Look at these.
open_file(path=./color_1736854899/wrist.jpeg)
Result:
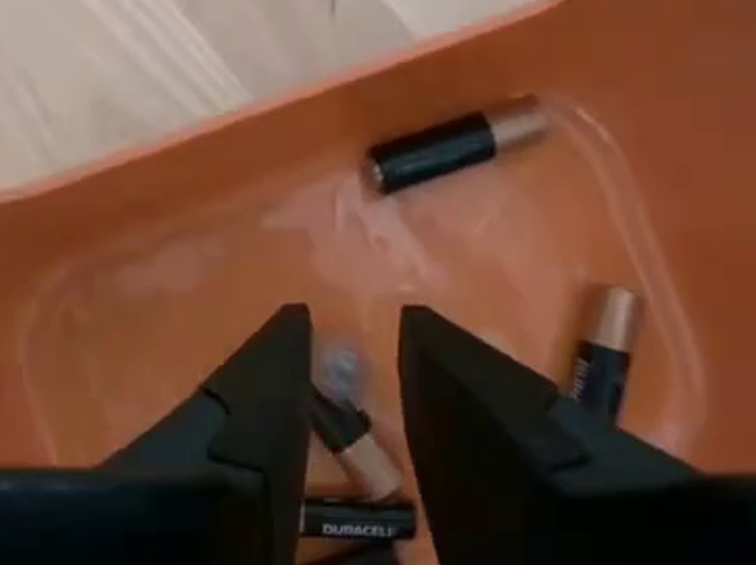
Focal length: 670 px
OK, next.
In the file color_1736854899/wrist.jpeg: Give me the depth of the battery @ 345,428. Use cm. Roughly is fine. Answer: 17 centimeters
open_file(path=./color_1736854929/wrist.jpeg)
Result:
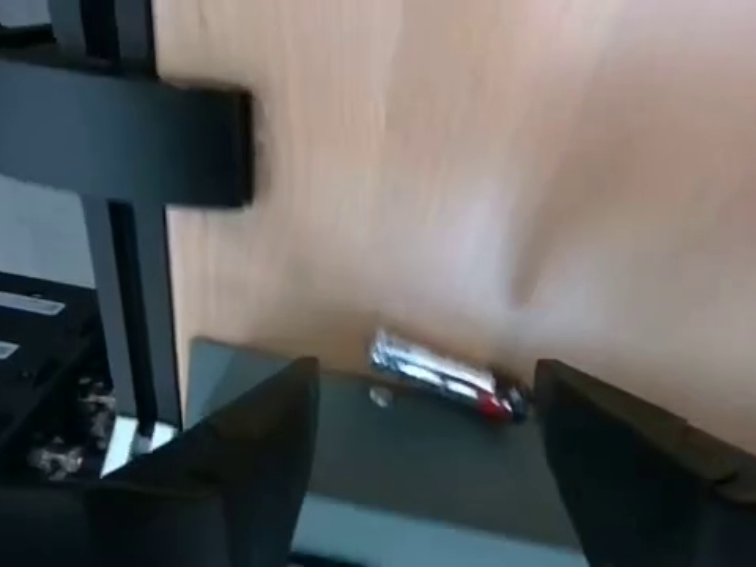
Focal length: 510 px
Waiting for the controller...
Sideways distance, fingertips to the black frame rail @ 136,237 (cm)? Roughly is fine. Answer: left by 7 centimeters
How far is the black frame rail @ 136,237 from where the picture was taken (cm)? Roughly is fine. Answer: 11 centimeters
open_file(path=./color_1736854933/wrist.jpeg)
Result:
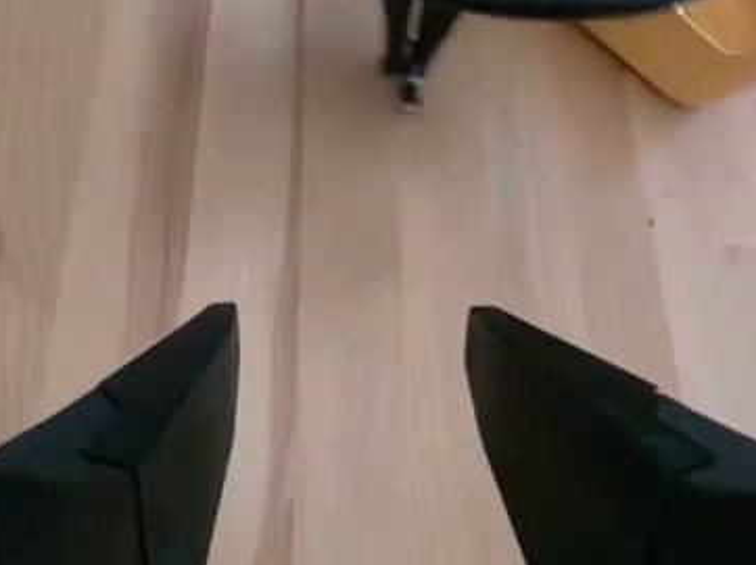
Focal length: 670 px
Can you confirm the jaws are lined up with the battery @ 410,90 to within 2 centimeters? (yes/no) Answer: no
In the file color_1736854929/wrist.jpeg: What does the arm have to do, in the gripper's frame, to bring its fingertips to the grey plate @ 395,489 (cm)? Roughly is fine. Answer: left by 1 centimeter / down by 3 centimeters / back by 1 centimeter
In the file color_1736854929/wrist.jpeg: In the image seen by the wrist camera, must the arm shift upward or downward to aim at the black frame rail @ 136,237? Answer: up
